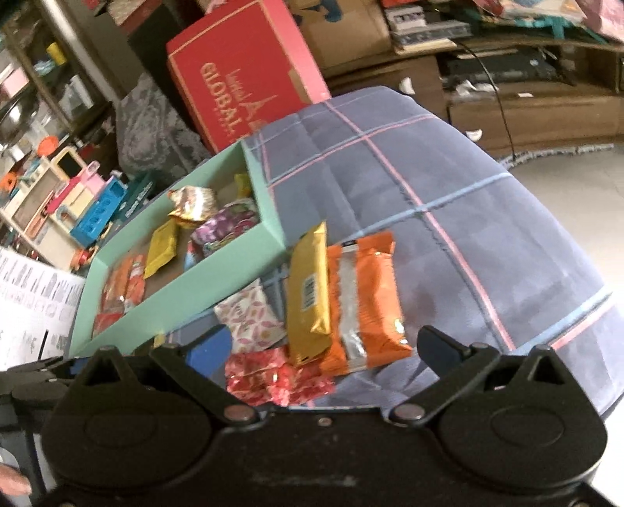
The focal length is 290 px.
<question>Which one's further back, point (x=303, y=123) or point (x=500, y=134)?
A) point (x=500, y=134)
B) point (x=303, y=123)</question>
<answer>A)</answer>
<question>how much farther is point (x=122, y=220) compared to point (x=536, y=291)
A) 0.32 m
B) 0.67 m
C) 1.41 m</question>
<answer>B)</answer>
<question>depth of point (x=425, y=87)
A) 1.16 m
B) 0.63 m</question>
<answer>B)</answer>
